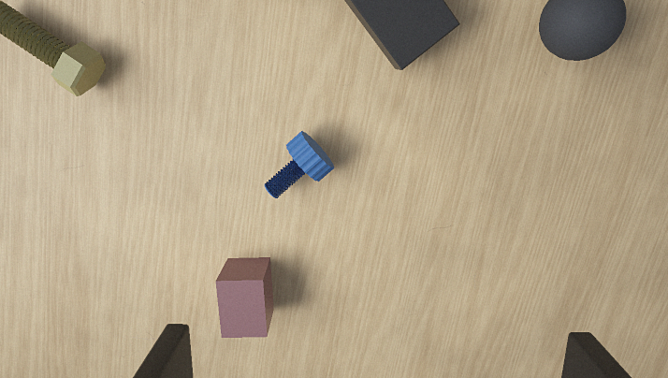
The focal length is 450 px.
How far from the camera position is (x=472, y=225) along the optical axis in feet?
0.944

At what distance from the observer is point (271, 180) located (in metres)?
0.262

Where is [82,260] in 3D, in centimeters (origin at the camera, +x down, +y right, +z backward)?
(4.7, -16.5, -29.5)

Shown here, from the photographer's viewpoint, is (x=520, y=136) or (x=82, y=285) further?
(x=82, y=285)

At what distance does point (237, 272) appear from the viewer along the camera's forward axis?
27.4 centimetres

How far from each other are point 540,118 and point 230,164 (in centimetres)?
18.9

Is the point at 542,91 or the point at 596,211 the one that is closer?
the point at 542,91

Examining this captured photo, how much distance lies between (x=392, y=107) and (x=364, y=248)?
0.302 feet

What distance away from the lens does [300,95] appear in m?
0.265

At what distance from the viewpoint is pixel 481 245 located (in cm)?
29.2

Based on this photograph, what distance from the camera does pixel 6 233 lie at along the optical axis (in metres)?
0.289

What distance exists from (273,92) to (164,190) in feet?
0.306

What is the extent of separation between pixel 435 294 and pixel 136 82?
0.230 meters

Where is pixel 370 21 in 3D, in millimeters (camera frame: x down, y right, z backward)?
(-85, 18, -227)

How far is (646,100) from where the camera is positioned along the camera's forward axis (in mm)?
266

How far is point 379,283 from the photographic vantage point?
0.299m
